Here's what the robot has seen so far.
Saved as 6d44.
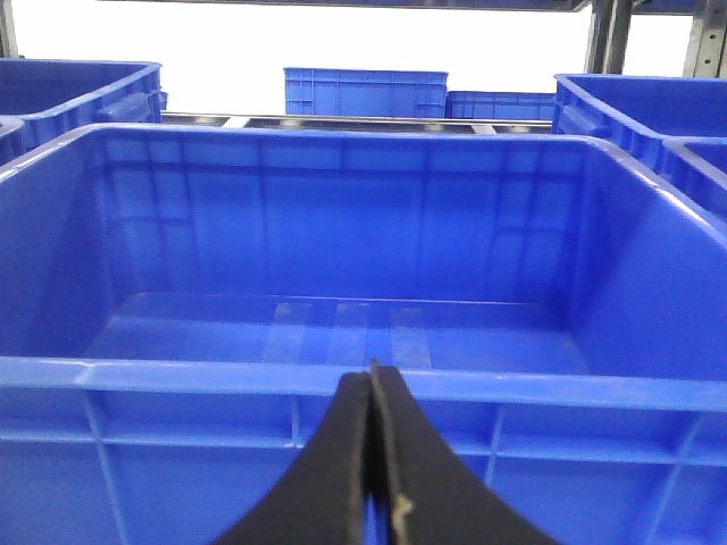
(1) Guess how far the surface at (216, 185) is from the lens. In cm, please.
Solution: 47.9 cm
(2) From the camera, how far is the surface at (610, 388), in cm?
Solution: 18.3 cm
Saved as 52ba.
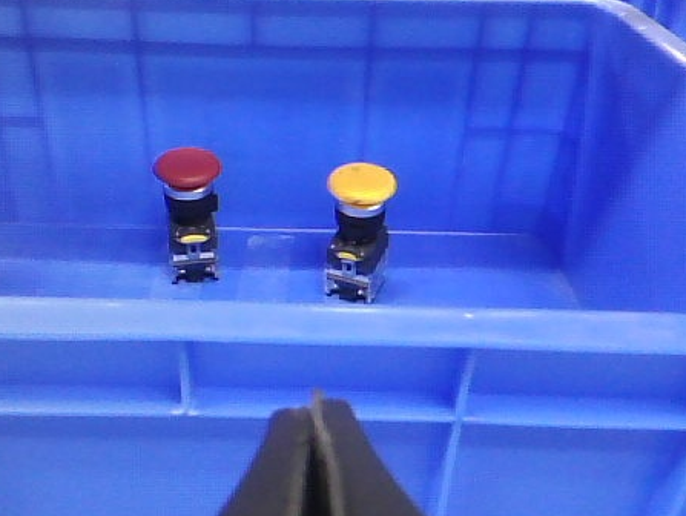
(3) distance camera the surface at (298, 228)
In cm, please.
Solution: 51.9 cm
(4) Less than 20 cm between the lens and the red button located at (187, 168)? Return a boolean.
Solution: false
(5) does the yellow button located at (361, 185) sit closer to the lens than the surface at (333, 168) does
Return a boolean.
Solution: true
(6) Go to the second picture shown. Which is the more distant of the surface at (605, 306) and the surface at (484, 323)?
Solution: the surface at (605, 306)
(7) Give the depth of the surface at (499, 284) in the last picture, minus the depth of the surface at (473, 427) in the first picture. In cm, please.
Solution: 28.9 cm
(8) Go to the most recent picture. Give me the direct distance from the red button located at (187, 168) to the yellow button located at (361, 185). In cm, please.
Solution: 10.0 cm
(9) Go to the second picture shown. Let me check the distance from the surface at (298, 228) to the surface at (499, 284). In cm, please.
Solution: 13.9 cm
